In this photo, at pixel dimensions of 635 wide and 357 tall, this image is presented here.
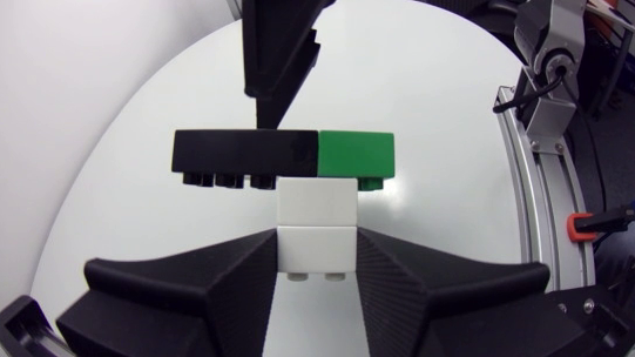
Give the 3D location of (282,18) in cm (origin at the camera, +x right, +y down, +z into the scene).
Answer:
(-1.4, -6.5, 9.4)

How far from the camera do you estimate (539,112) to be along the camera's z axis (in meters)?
0.205

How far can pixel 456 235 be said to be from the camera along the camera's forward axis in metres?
0.239

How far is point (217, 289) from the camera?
0.046m

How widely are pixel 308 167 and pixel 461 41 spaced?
19.78 inches

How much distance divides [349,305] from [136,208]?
35.2 cm

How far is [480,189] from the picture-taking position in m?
0.258

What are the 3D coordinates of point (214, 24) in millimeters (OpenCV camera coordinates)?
(-437, -644, 926)

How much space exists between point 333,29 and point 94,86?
649 mm

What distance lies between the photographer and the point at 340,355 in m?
0.202

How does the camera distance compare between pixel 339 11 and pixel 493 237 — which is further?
pixel 339 11

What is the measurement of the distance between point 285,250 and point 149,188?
1.235 feet

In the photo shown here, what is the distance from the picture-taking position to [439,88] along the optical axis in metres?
0.358

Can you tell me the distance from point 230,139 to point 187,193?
285 mm

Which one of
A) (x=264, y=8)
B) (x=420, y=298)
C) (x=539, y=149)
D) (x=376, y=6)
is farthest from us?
(x=376, y=6)

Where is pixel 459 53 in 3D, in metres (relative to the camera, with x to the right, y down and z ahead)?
(0.263, -0.226, 0.401)

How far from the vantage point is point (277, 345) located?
21.7 cm

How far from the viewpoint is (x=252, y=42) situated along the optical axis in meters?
0.094

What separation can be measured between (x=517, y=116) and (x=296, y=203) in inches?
11.70

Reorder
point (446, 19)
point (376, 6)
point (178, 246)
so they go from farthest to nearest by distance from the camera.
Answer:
point (376, 6) → point (446, 19) → point (178, 246)

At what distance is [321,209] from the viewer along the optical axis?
0.343 feet

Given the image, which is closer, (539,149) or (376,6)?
(539,149)

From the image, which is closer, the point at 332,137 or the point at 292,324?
the point at 332,137
